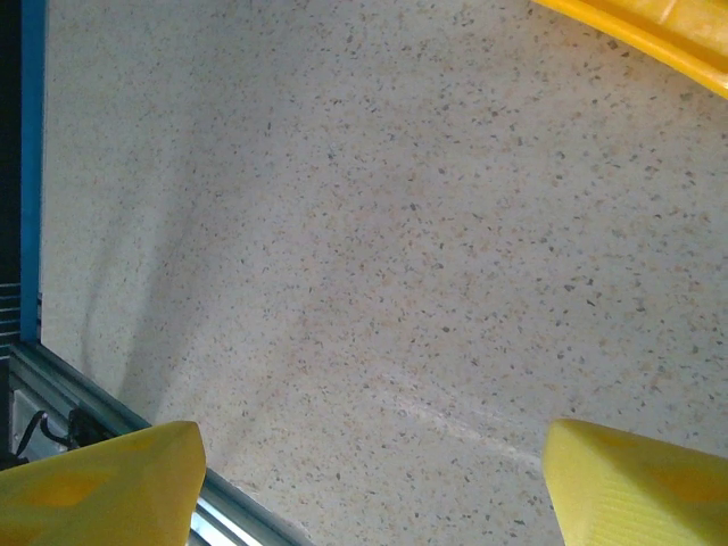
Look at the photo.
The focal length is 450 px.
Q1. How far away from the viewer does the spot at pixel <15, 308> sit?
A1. 65.5 cm.

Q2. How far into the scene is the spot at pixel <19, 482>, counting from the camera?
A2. 6.6 cm.

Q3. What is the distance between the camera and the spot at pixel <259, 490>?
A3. 35.9 cm.

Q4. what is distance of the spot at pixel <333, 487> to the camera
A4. 31.4 cm.

